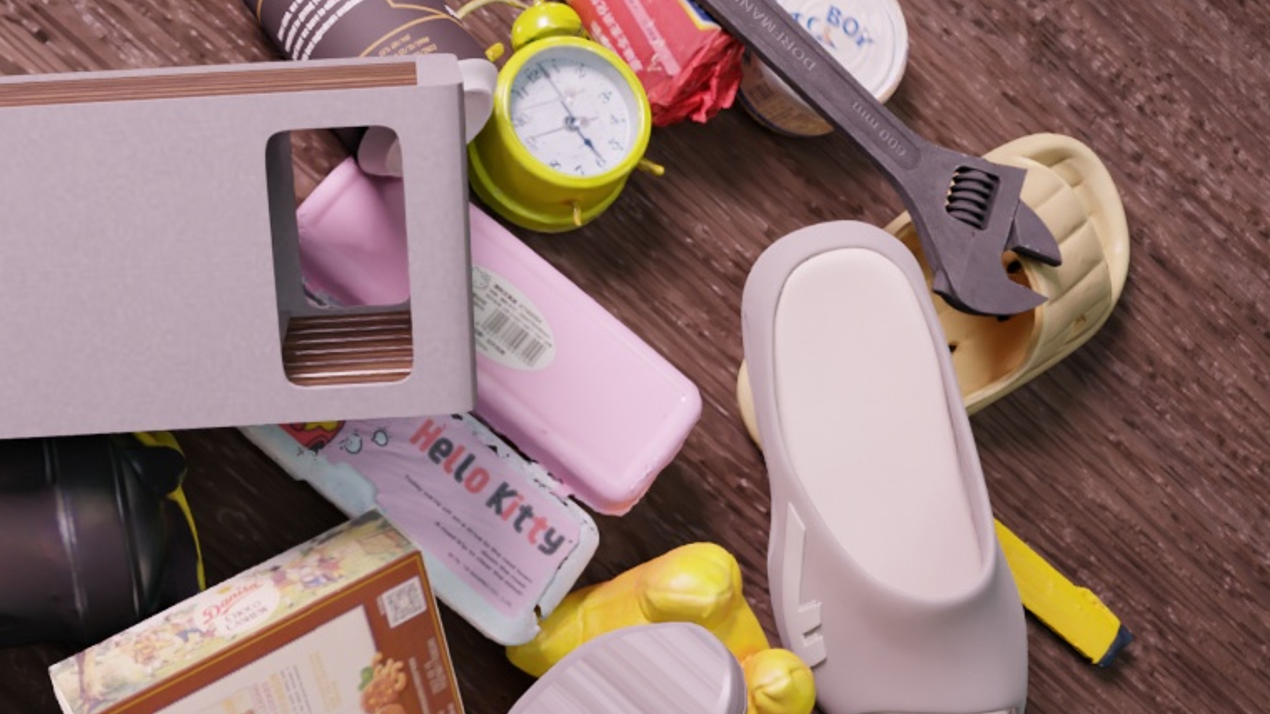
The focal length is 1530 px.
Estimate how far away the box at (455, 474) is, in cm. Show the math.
Opposite edges: (300, 204), (649, 488)
Real span ≈ 19.7 cm
Apparent span = √((649 − 300)² + (488 − 204)²) = 450 px
Depth = focal length × real span / apparent span = 1530 × 19.7 / 450 = 67.0 cm
